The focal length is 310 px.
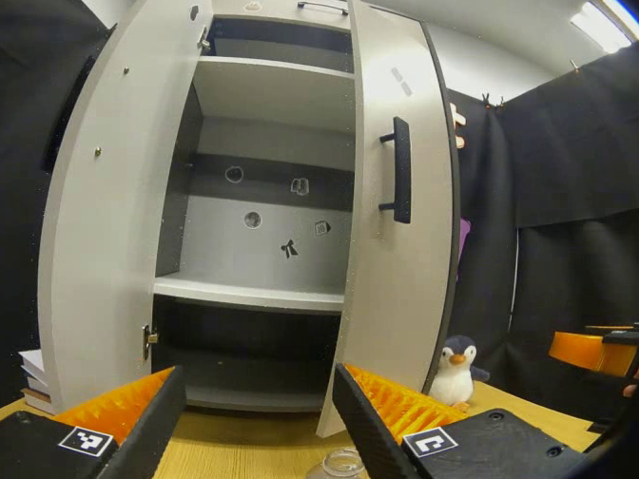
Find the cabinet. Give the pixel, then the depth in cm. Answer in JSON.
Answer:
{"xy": [264, 174], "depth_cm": 70.3}

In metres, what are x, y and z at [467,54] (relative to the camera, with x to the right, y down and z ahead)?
(0.862, -1.107, 1.217)

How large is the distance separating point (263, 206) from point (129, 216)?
42.8cm

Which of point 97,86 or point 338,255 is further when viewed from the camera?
point 338,255

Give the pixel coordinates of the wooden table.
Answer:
(225,477)

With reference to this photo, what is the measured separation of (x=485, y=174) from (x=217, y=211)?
1028mm

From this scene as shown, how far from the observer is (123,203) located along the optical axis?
0.265 meters

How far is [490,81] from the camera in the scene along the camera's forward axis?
1.216 metres

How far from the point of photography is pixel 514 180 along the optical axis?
1060mm

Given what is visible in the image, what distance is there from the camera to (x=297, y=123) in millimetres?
711

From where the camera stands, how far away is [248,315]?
684mm

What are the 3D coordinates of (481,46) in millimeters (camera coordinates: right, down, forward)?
(1041, -1269, 1259)

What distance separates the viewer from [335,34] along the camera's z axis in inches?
20.85

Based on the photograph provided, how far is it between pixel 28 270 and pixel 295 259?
835 mm

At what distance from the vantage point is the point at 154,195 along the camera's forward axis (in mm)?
353

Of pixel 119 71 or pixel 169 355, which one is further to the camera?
pixel 169 355

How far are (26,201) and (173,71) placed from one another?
2.422 ft

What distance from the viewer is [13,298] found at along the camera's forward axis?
542mm

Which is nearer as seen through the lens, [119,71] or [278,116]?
[119,71]
